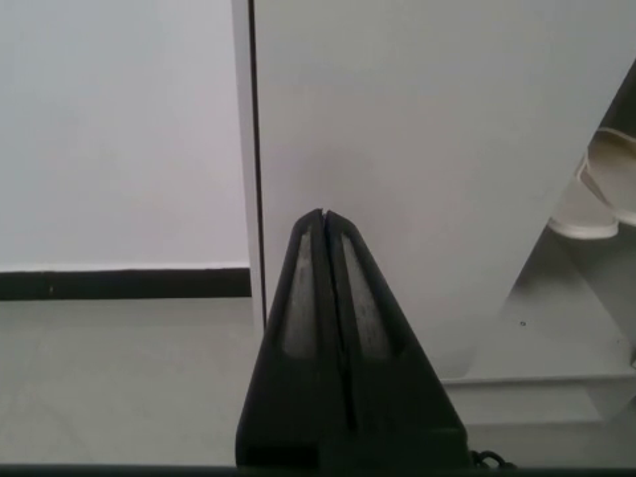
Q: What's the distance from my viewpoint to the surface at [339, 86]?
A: 314 millimetres
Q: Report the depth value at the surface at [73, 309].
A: 857 millimetres
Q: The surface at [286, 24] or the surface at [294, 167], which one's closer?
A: The surface at [286, 24]
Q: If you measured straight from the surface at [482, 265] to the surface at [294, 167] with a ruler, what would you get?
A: 229 millimetres
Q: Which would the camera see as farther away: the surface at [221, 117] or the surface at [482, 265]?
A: The surface at [221, 117]
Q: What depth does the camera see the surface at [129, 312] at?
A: 858 millimetres
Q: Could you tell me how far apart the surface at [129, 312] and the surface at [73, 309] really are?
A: 118 millimetres
